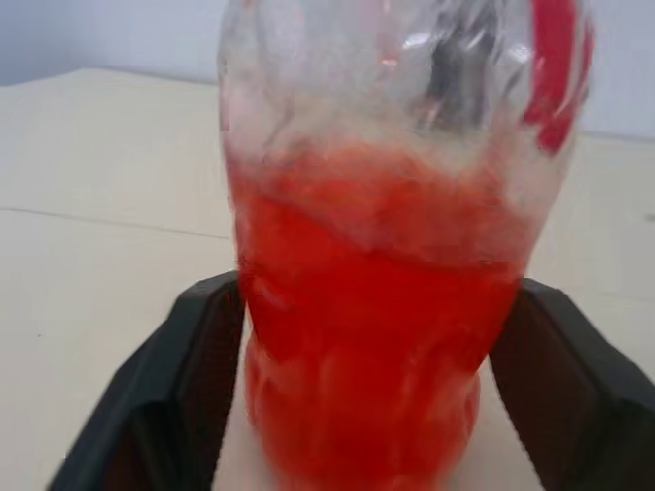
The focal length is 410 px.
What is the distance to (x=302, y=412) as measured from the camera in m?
0.078

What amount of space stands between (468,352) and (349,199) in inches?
1.40

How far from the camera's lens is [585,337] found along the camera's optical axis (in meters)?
0.067

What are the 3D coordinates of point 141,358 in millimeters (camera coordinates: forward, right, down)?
(63, -29, 18)

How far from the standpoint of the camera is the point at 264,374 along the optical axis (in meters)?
0.082

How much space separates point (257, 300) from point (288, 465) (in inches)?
1.56

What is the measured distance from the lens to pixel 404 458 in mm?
80

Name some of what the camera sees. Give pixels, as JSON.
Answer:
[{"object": "drink", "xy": [367, 338]}]

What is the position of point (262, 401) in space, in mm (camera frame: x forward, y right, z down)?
(85, -13, 33)

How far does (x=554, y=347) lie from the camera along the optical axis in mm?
68

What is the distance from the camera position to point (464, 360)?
73 mm

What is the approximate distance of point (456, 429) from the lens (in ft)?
0.277

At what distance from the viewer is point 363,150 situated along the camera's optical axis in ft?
0.266

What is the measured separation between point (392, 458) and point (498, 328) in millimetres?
34
